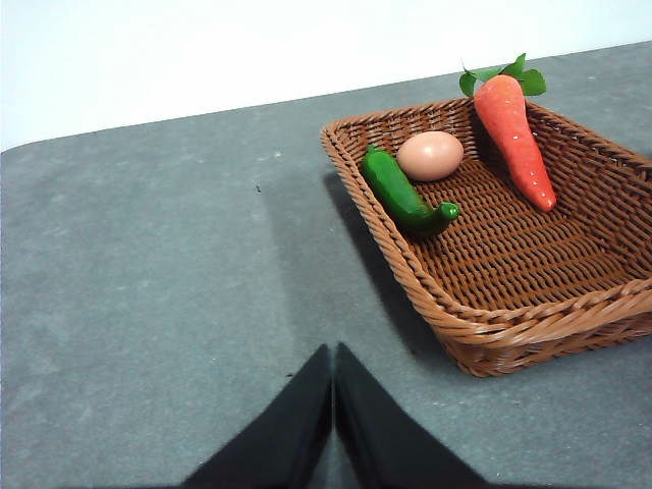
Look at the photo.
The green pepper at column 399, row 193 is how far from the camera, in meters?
0.362 meters.

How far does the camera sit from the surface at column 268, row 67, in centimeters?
69.9 centimeters.

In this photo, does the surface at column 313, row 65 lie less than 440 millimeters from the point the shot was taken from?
Nope.

